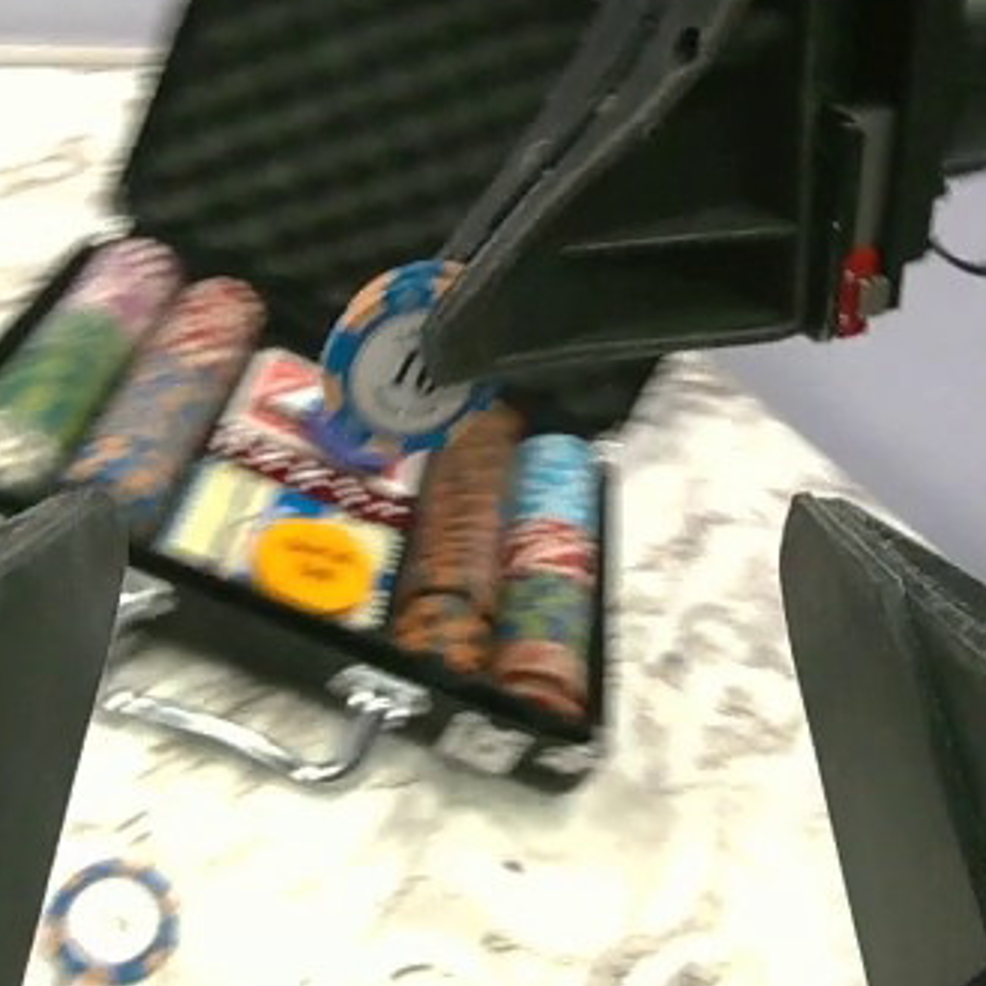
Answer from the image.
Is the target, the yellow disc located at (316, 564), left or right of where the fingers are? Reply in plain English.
left
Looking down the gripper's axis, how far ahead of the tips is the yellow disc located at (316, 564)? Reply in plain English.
Around 16.4 cm to go.
